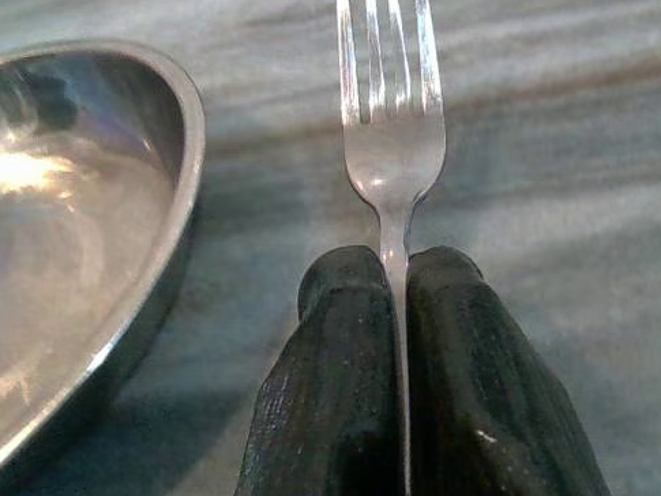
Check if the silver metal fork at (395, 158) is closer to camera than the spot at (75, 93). yes
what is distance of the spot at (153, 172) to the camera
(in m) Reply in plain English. Seen from the camera, the spot at (153, 172) lies at a depth of 0.154 m.
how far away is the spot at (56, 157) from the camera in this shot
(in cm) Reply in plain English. The distance from the camera to the spot at (56, 157) is 16.8 cm.
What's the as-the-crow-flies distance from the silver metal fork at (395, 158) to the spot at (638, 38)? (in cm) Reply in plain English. The silver metal fork at (395, 158) and the spot at (638, 38) are 7.4 cm apart.
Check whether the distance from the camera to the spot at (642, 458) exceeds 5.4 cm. yes
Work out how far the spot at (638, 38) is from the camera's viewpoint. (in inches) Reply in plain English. Along the camera's viewing axis, the spot at (638, 38) is 5.6 in out.
